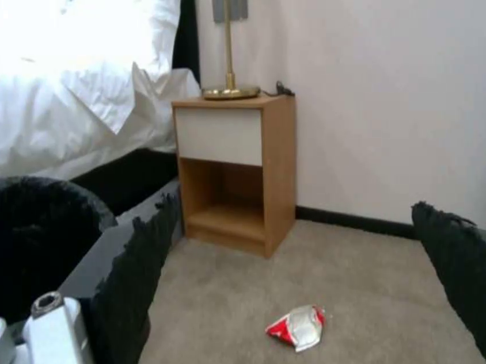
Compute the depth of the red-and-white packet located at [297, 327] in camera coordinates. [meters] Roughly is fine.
0.75 m
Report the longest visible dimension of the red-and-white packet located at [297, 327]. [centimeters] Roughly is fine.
13 cm
